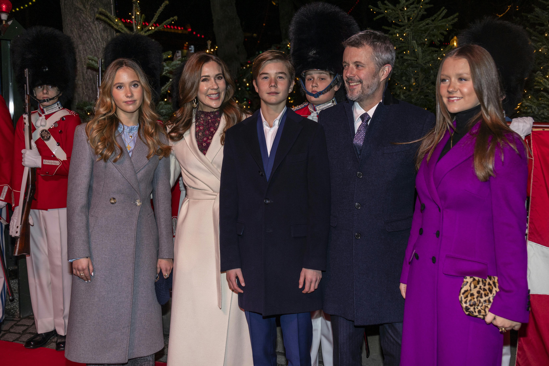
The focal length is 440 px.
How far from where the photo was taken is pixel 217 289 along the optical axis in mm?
3371

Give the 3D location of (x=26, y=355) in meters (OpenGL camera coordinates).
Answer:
(-2.43, -1.69, -4.32)

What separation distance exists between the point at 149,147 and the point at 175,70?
1136 mm

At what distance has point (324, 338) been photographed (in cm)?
377

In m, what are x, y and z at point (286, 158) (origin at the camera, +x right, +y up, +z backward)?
(0.08, 0.16, -2.96)

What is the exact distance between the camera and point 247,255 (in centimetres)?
301

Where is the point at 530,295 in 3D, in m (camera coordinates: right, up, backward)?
(1.97, -0.87, -3.39)

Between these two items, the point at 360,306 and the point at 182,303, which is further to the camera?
the point at 182,303

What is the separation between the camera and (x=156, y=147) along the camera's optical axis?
133 inches

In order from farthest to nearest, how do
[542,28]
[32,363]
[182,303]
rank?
[542,28] > [32,363] > [182,303]

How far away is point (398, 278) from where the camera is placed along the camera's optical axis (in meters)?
2.83

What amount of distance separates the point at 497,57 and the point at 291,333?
98.0 inches

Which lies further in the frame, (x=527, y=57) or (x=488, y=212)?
(x=527, y=57)

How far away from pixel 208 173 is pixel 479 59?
2015 mm

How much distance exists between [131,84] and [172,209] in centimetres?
168

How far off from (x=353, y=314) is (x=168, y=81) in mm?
4096

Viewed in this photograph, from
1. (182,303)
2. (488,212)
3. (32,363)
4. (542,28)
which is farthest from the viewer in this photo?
(542,28)

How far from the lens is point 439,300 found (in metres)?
2.43

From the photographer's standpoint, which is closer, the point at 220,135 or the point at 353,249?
the point at 353,249

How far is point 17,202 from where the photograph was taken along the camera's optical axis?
4.56m

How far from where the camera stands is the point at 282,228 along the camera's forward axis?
2.94 metres

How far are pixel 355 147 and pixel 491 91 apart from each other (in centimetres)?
86

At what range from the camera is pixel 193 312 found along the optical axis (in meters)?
3.42
